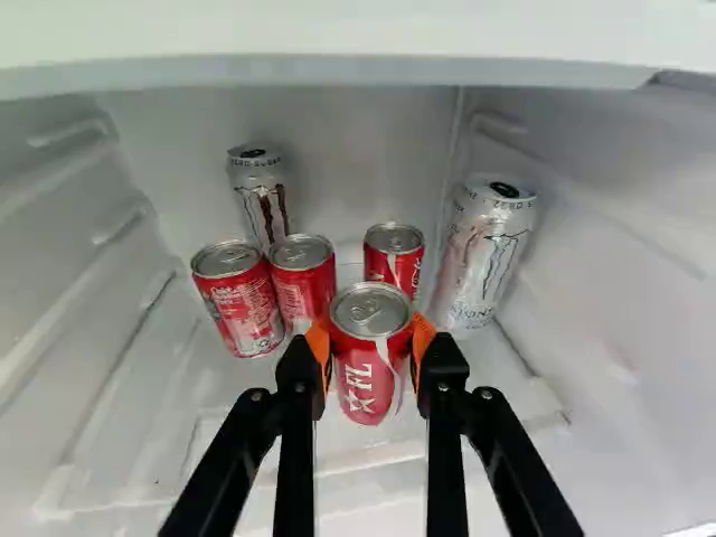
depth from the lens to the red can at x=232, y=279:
202 mm.
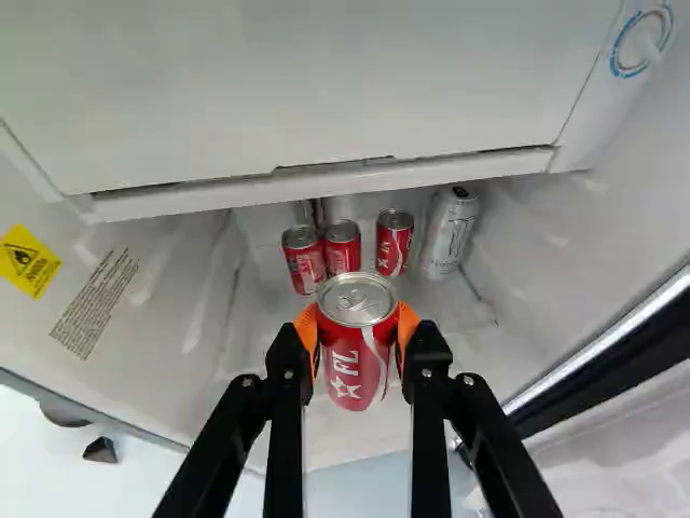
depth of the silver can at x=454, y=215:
341 mm.
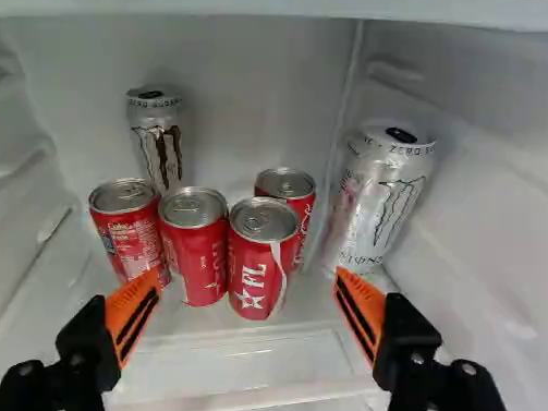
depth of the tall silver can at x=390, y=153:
188 mm.
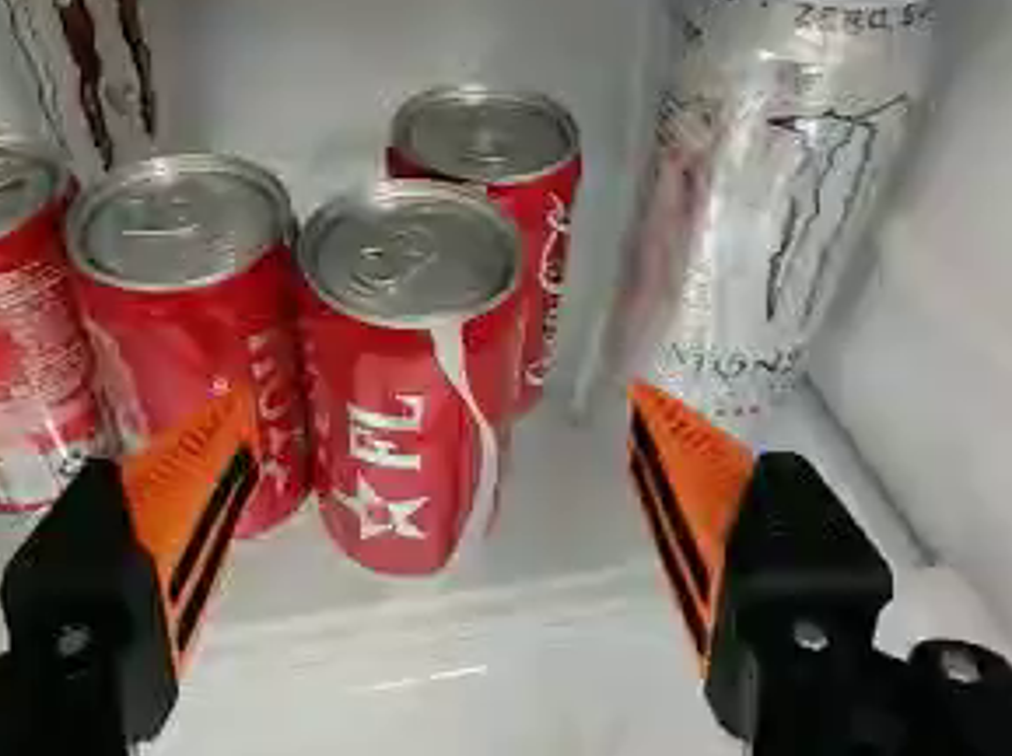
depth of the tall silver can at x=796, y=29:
193 mm.
